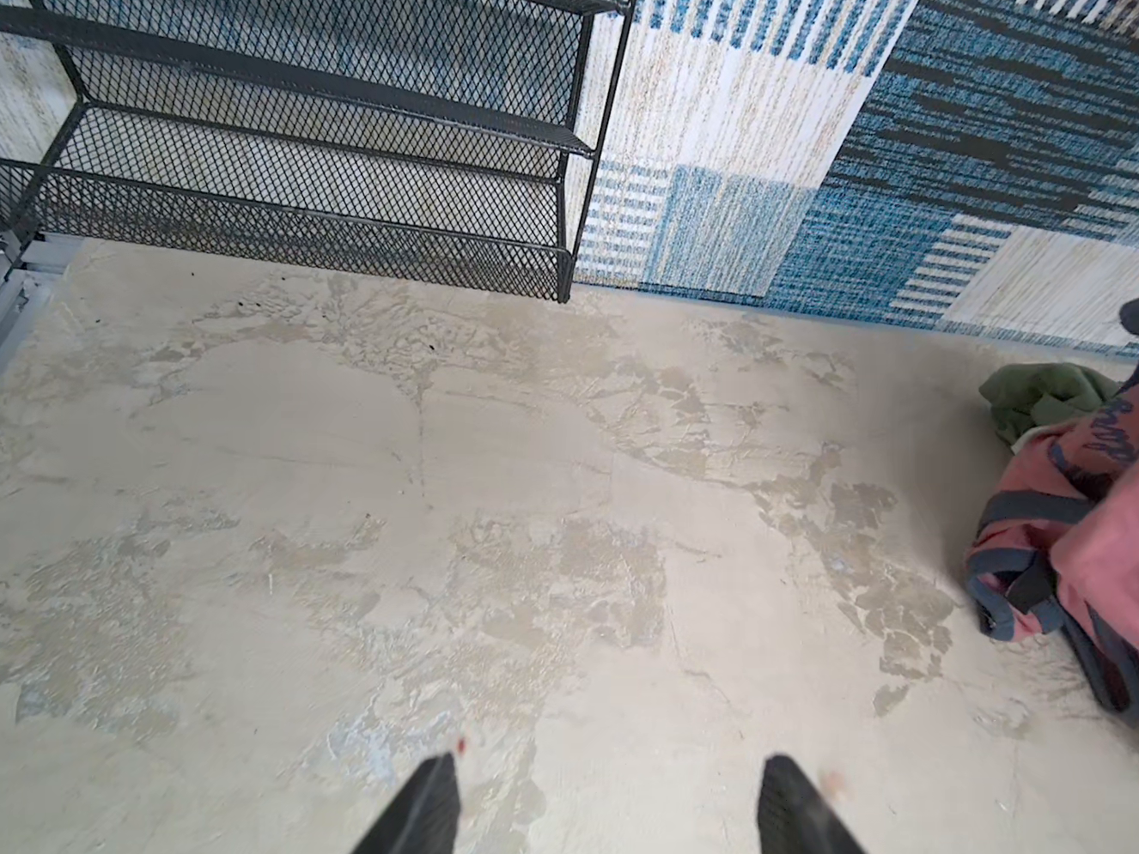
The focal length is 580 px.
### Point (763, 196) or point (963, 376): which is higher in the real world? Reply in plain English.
Of point (763, 196) and point (963, 376), point (763, 196) is higher.

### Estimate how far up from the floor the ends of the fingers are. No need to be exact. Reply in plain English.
To bring its tips level with the floor, the hand must descend 25 centimetres.

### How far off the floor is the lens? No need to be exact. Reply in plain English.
The lens's height over the floor is 35 centimetres.

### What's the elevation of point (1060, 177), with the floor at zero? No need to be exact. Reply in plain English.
Measured up from the floor, point (1060, 177) is at 15 centimetres.

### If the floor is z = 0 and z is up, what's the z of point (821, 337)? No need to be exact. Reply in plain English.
Point (821, 337) is 0 centimetres above the floor.

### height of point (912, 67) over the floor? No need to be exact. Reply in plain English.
Relative to the floor, the height of point (912, 67) is 20 centimetres.

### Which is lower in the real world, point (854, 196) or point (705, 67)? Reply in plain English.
Of point (854, 196) and point (705, 67), point (854, 196) is lower.

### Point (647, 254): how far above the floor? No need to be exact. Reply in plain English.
Relative to the floor, the height of point (647, 254) is 2 centimetres.

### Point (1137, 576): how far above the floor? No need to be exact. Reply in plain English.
Relative to the floor, the height of point (1137, 576) is 11 centimetres.

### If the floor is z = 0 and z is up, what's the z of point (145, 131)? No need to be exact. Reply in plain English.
Measured up from the floor, point (145, 131) is at 8 centimetres.

